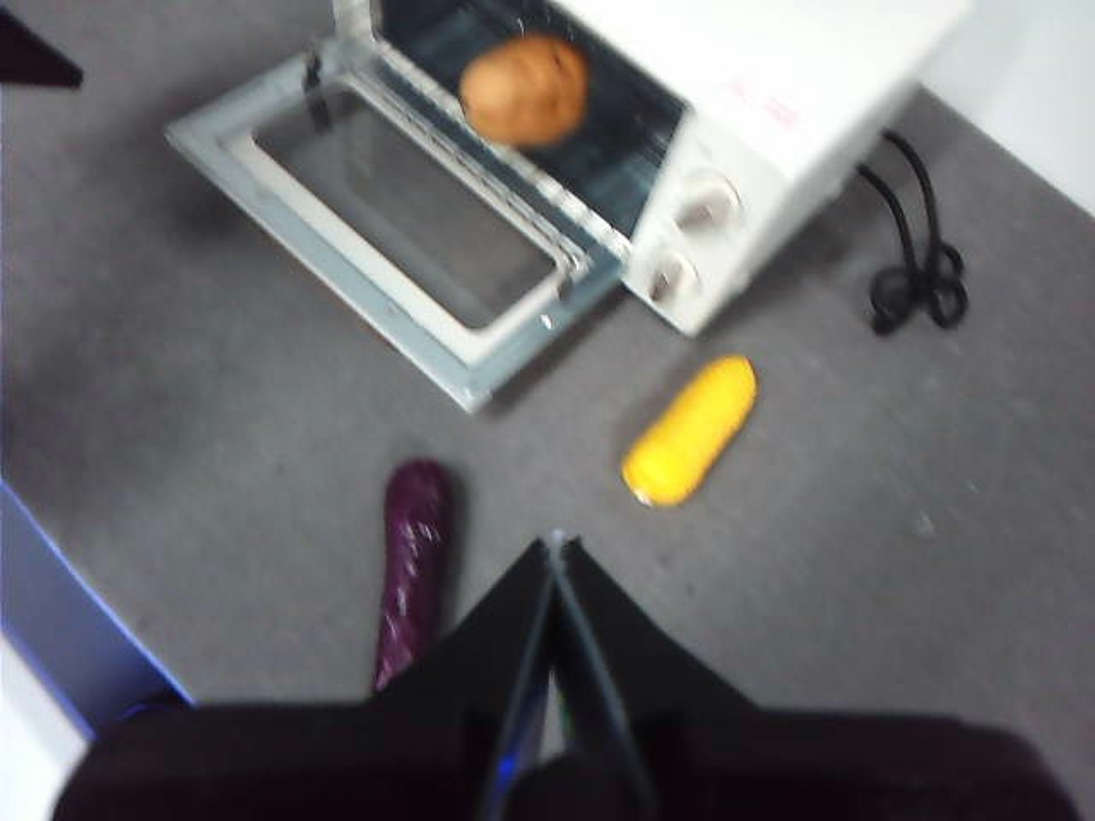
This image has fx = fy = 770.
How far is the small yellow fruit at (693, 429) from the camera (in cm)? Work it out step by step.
Actual span ≈ 4.6 cm
Edge pixels: (667, 409), (720, 451)
Apparent span = √((720 - 667)² + (451 - 409)²) = 68 px
Distance = focal length · actual span / apparent span = 770 · 4.6 / 68 = 52.1 cm
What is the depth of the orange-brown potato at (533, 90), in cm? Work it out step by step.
Actual span ≈ 8.1 cm
Edge pixels: (461, 90), (587, 90)
Apparent span = 587 - 461 = 126 px
Distance = focal length · actual span / apparent span = 770 · 8.1 / 126 = 49.5 cm
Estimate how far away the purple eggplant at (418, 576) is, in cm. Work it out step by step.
Actual span ≈ 3.3 cm
Edge pixels: (385, 574), (442, 578)
Apparent span = √((442 - 385)² + (578 - 574)²) = 57 px
Distance = focal length · actual span / apparent span = 770 · 3.3 / 57 = 44.6 cm
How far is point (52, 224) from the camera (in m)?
0.540
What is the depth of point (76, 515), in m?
0.467
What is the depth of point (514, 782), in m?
0.085
